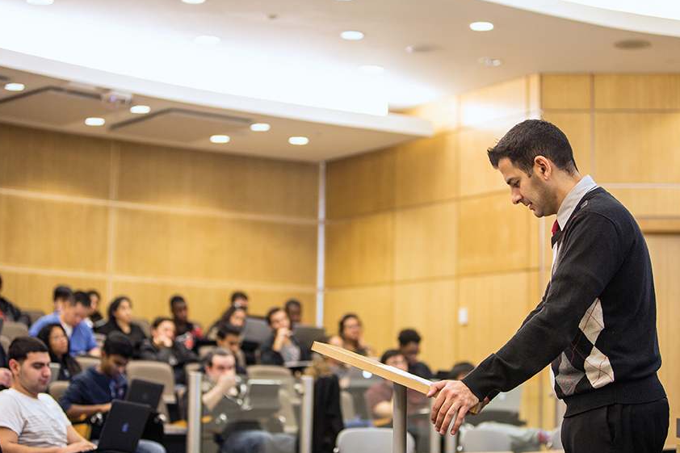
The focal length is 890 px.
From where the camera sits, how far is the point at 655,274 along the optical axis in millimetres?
8374

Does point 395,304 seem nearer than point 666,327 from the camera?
No

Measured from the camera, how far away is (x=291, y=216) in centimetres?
1148

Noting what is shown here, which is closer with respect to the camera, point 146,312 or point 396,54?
point 396,54

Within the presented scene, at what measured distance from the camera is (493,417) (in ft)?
20.9

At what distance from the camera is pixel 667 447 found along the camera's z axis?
162 inches

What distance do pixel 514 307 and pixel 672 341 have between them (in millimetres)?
1455

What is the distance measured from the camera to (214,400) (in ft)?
19.7

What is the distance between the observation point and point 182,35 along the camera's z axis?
8017 mm

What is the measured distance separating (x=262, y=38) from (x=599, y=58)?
305 cm

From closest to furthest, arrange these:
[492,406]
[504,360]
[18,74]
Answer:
1. [504,360]
2. [492,406]
3. [18,74]

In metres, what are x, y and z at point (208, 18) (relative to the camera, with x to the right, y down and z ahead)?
(-1.10, -1.75, 7.50)

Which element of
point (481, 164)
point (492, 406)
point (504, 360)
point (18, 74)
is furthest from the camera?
point (481, 164)

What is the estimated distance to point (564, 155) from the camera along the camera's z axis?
2.22 metres

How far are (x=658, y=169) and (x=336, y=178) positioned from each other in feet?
14.0

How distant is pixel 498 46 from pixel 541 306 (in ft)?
19.9

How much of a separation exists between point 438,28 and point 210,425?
3.73m

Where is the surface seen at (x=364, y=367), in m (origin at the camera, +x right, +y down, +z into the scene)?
(0.06, 0.33, 2.10)

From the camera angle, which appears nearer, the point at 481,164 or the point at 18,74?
the point at 18,74

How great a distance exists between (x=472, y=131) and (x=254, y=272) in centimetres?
348

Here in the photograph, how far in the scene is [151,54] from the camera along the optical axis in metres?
8.36

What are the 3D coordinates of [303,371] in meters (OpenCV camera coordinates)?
(-0.32, 1.25, 7.68)

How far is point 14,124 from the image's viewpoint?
9741mm
